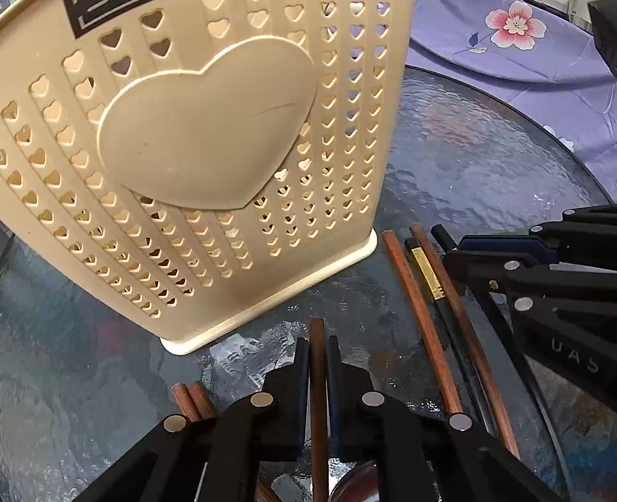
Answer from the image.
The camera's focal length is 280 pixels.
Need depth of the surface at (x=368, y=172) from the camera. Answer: 10.9 centimeters
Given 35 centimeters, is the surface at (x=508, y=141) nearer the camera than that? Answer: yep
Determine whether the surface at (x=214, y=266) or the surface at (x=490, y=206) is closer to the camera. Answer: the surface at (x=214, y=266)
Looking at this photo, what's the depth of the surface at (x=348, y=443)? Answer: 6.1 centimeters
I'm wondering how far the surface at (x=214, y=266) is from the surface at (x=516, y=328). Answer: 10.9 centimeters
